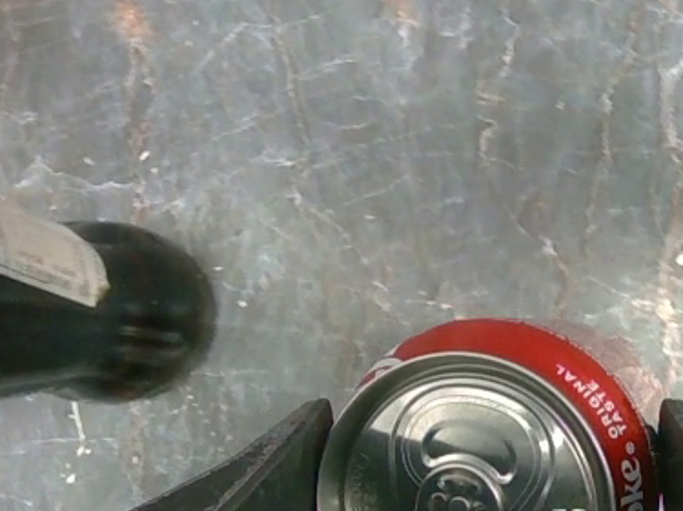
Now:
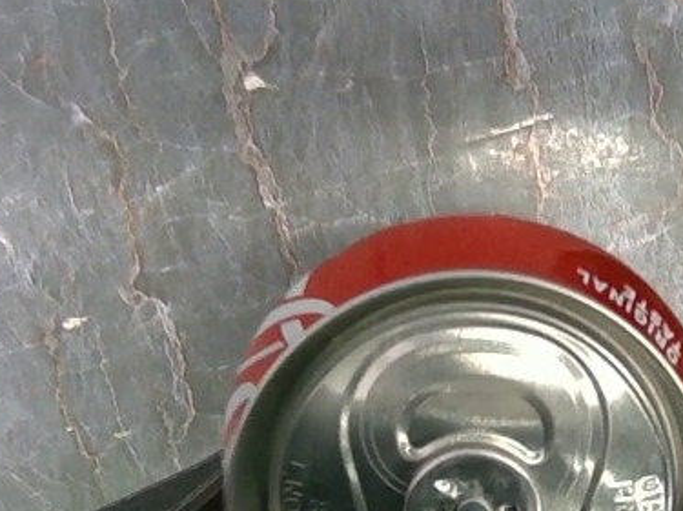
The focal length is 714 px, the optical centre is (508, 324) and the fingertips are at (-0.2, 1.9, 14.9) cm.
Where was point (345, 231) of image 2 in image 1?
out of view
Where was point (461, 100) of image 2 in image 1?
out of view
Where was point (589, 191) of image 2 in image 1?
out of view
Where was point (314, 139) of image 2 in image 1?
out of view
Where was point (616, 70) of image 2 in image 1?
out of view
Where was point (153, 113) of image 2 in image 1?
[603, 262]
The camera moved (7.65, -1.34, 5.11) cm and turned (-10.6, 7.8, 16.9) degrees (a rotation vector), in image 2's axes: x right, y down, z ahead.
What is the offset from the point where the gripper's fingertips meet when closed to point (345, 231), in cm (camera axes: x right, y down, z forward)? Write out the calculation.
Match in image 1: out of view, so can't triangulate
Depth ≈ 18.5 cm
Right of the camera = (x - centre x) * depth / focal length = (345 - 508) * 18.5 / 714 = -4.2 cm
Down from the camera = (y - centre y) * depth / focal length = (231 - 324) * 18.5 / 714 = -2.4 cm
Offset = (right, down, depth) - fingertips = (-4.2, -2.4, 18.5) - (-0.2, 1.9, 14.9) = (-4.0, -4.3, 3.6) cm
Is that point where the fingertips would close? no
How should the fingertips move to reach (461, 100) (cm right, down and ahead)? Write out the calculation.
Match in image 1: out of view, so can't triangulate
Depth ≈ 18.2 cm
Right of the camera = (x - centre x) * depth / focal length = (461 - 508) * 18.2 / 714 = -1.2 cm
Down from the camera = (y - centre y) * depth / focal length = (100 - 324) * 18.2 / 714 = -5.7 cm
Offset = (right, down, depth) - fingertips = (-1.2, -5.7, 18.2) - (-0.2, 1.9, 14.9) = (-1.0, -7.6, 3.3) cm
Is that point where the fingertips would close? no
